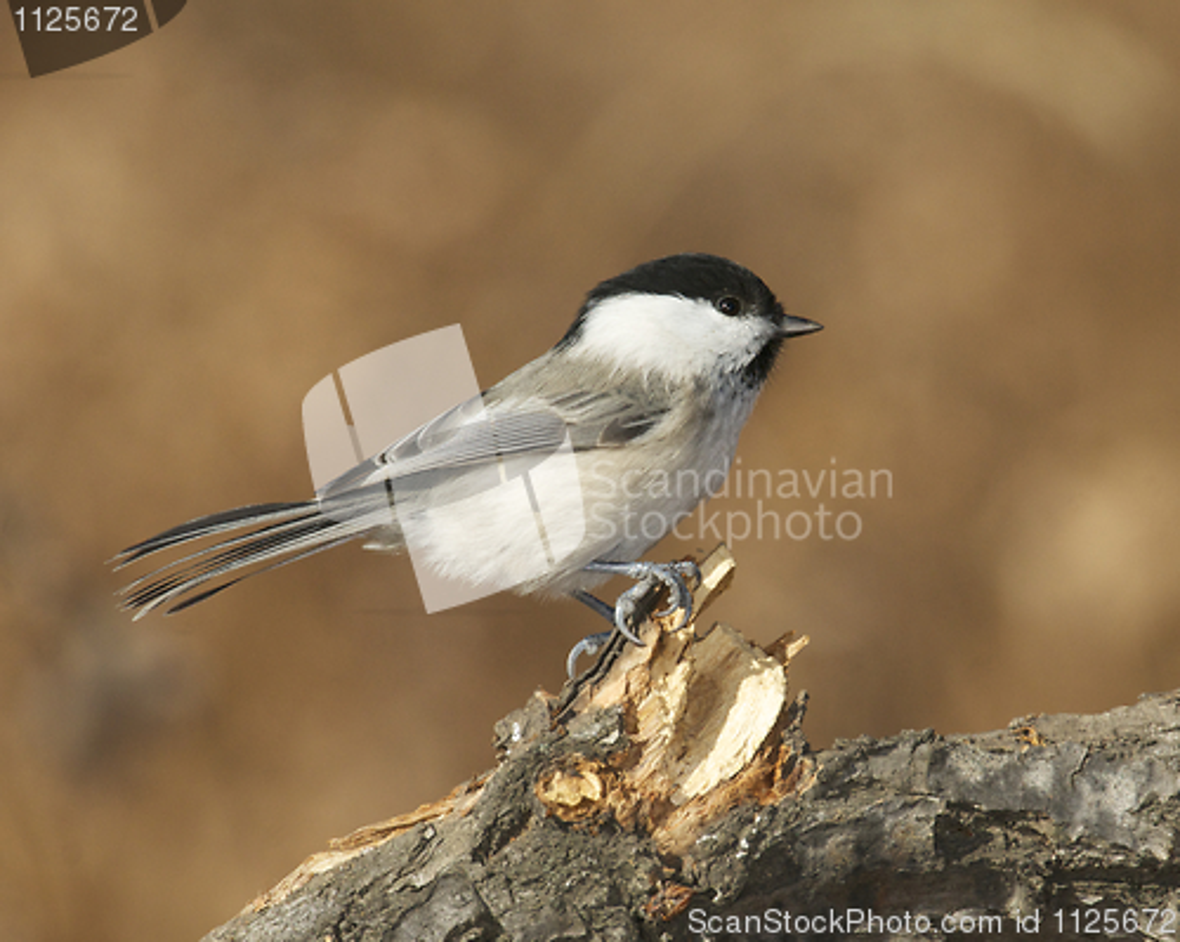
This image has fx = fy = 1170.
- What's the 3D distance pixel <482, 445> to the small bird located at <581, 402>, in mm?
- 18 mm
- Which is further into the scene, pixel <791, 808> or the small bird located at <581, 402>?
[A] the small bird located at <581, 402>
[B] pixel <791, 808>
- A
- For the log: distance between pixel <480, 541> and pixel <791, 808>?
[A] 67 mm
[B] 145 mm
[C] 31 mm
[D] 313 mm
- A
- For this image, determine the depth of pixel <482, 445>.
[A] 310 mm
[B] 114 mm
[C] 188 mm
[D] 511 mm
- C
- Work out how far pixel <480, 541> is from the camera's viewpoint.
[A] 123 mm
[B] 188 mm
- B
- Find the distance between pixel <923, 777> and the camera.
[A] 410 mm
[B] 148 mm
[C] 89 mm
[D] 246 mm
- B
